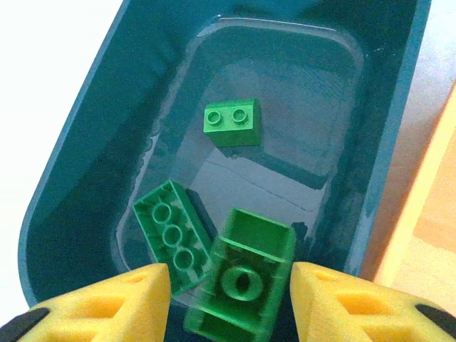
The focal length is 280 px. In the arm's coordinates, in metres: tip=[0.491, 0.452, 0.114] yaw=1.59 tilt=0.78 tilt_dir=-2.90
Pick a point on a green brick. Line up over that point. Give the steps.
Green brick: at (246, 278)
Going straight down, the gripper lands at: (247, 272)
Offset right in the image ≈ -0.001 m
Offset up in the image ≈ -0.003 m
Image right, in the arm's axes = (cos(yaw), sin(yaw)) = (cos(1.59), sin(1.59)) = (-0.019, 1.000)
Image up, in the arm's axes = (-sin(yaw), cos(yaw)) = (-1.000, -0.019)
Move = offset right × image right + offset up × image up = -0.001 × (-0.019, 1.000) + (-0.003) × (-1.000, -0.019) = (0.003, -0.001) m
Goal = tip + move = (0.491, 0.452) + (0.003, -0.001) = (0.494, 0.451) m
Length of the move = √(0.003² + (-0.001)²) = 0.003 m
Already lined up (within 0.02 m)? 0.003 < 0.02, so yes
